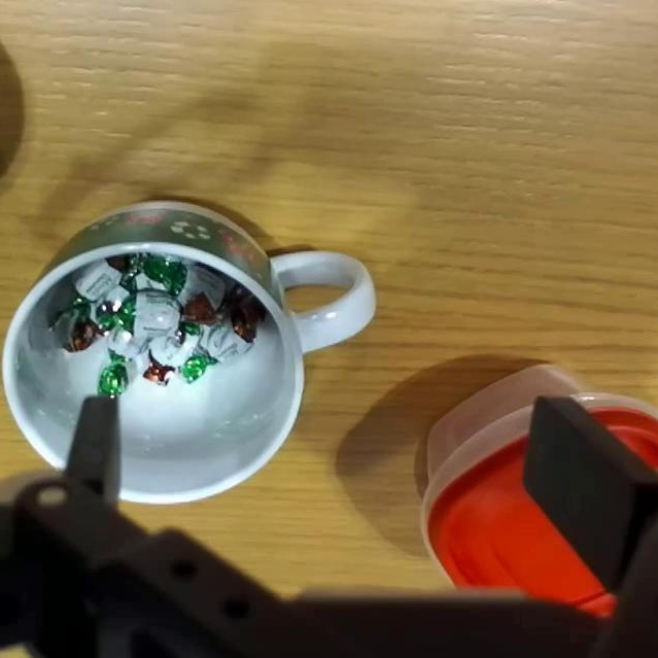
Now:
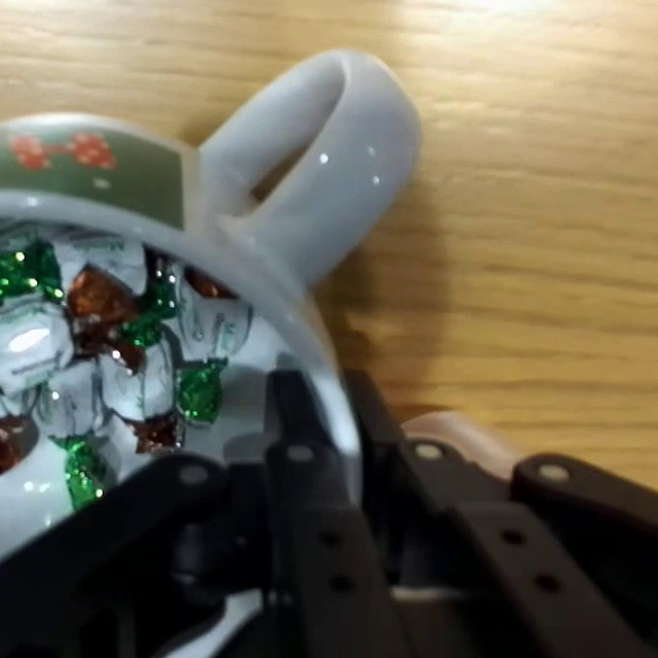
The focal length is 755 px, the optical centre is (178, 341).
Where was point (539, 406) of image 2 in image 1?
[612, 359]
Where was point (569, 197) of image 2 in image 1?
[638, 235]
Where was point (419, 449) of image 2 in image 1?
on the gripper
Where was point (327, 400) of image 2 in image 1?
moved
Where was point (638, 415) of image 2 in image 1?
out of view
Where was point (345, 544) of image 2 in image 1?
on the gripper
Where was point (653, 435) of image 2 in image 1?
out of view
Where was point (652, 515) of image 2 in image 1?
on the gripper
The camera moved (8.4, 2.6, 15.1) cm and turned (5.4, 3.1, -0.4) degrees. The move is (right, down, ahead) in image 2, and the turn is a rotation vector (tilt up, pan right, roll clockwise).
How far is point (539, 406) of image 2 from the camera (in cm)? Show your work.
In image 1: (612, 359)
Lens distortion: small
With the camera's turn undone = (612, 359) rotated by (-5.4, -3.1, 0.4) degrees = (562, 432)
Shift in y = 432 − 406 = 26 px
Pixels from centre = 432 − 341 = 91 px
Depth = (focal length × move down − pixels from centre × move ahead) / shift = (755 × 2.6 − 91 × 15.1) / 26 = (1963 − 1374.1) / 26 = 588.9 / 26 = 22.6 cm
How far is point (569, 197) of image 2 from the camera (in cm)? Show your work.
In image 1: (638, 235)
Lens distortion: small
With the camera's turn undone = (638, 235) rotated by (-5.4, -3.1, 0.4) degrees = (581, 312)
Shift in y = 312 − 197 = 115 px
Pixels from centre = 312 − 341 = -29 px
Depth = (focal length × move down − pixels from centre × move ahead) / shift = (755 × 2.6 − (-29) × 15.1) / 115 = (1963 − (-437.9)) / 115 = 2400.9 / 115 = 20.9 cm
